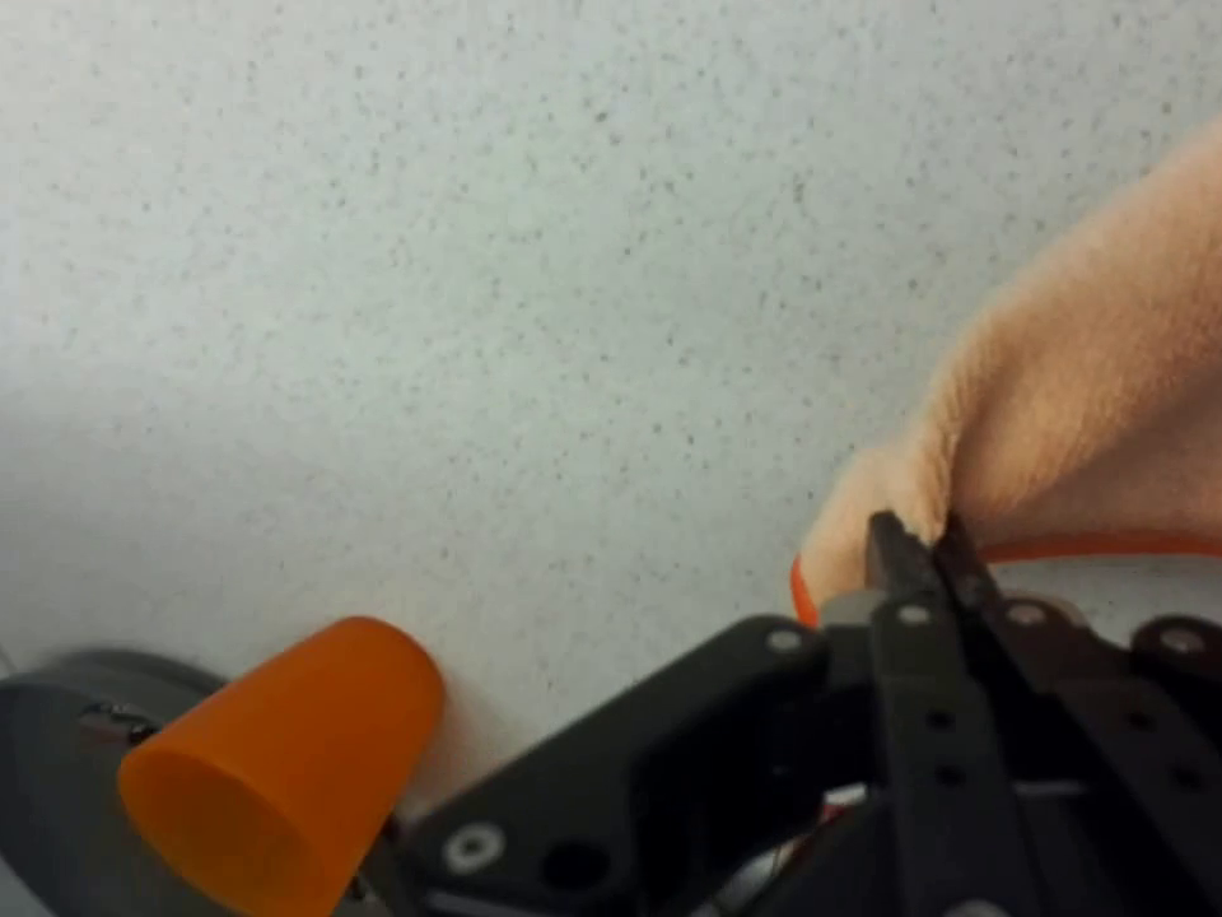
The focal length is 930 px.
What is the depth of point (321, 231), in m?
0.257
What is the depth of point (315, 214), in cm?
25.5
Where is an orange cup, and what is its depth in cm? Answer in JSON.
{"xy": [265, 781], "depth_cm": 26.6}
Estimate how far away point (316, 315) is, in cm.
27.2
